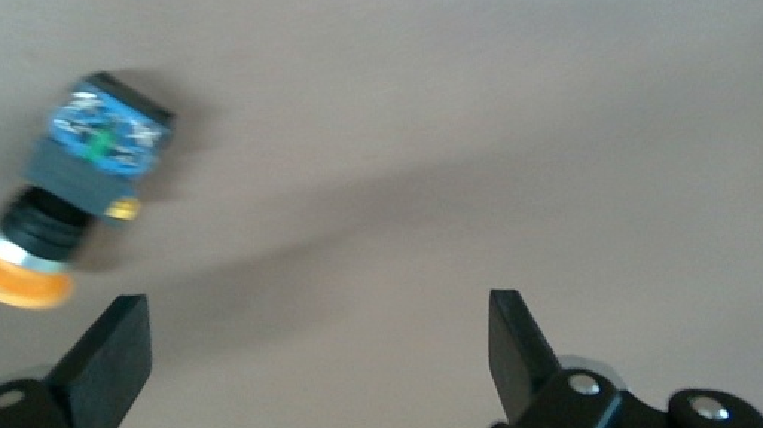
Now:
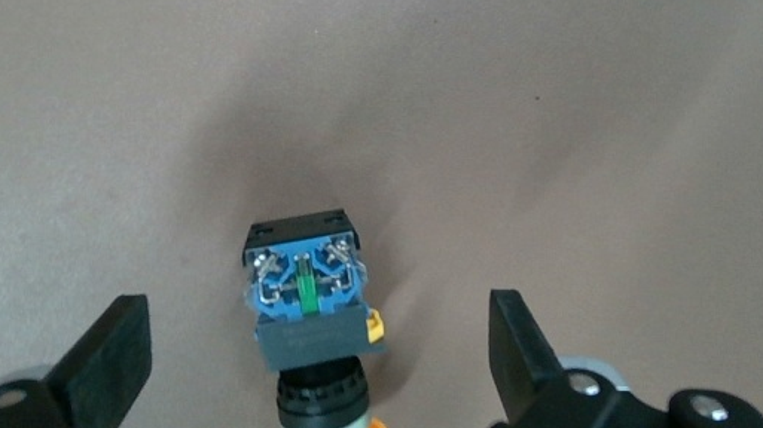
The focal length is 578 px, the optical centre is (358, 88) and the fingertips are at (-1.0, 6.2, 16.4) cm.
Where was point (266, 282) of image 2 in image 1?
[75, 113]
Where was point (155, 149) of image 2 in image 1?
out of view
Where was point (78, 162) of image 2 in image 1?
out of view
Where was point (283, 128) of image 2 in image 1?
[186, 25]
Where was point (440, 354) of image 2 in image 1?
[155, 271]
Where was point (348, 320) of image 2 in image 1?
[110, 187]
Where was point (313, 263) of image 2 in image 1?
[119, 129]
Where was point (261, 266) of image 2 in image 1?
[82, 100]
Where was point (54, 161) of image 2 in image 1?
out of view
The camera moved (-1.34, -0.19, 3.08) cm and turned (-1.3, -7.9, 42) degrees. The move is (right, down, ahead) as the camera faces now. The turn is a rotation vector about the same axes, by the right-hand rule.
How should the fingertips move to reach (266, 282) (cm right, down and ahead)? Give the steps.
In image 1: (75, 113)
Lens distortion: small
Corrected for the turn = (75, 113) rotated by (1.3, 7.9, -42) degrees = (241, 246)
Disparity in y = 246 - 282 = -36 px
Pixels from centre = 246 - 88 = 158 px
Depth = (focal length × move down - pixels from centre × move ahead) / disparity = (578 × (-0.19) - 158 × 3.08) / (-36) = (-109.82 - 486.64) / (-36) = -596.46 / (-36) = 16.6 cm
Right of the camera = (x - centre x) × depth / focal length = (266 - 358) × 16.6 / 578 = -2.6 cm
Down from the camera = (y - centre y) × depth / focal length = (282 - 88) × 16.6 / 578 = 5.6 cm
From the fingertips = (right, down, depth) - fingertips = (-2.6, 5.6, 16.6) - (-1.0, 6.2, 16.4) = (-1.6, -0.6, 0.2) cm
Would the fingertips close on that exact spot? yes
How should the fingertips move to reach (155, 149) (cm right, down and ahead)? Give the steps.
In image 1: out of view, so can't triangulate
Depth by eye ≈ 18.8 cm
Right of the camera = (x - centre x) × depth / focal length = (155 - 358) × 18.8 / 578 = -6.6 cm
Down from the camera = (y - centre y) × depth / focal length = (149 - 88) × 18.8 / 578 = 2.0 cm
From the fingertips = (right, down, depth) - fingertips = (-6.6, 2.0, 18.8) - (-1.0, 6.2, 16.4) = (-5.6, -4.2, 2.4) cm
Would the fingertips close on that exact spot? no
